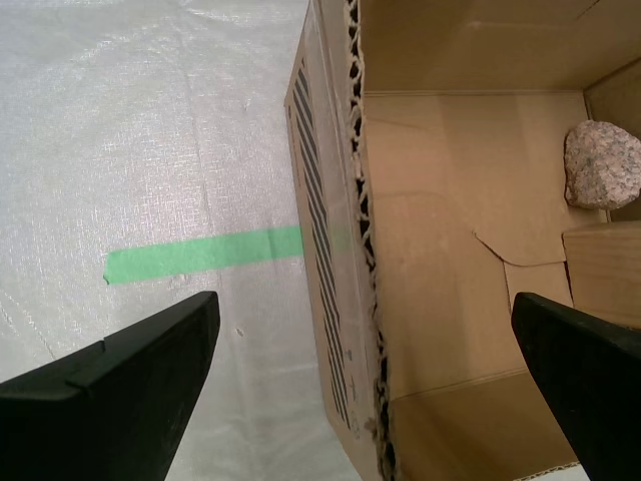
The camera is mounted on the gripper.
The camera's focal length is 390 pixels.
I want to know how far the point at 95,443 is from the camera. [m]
0.060 m or so.
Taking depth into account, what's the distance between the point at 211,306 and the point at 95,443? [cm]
Estimated: 4.5 cm.
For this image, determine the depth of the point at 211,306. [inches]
Looks like 4.0 in.
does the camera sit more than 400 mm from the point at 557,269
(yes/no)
No.
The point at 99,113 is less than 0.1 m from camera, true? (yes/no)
No.
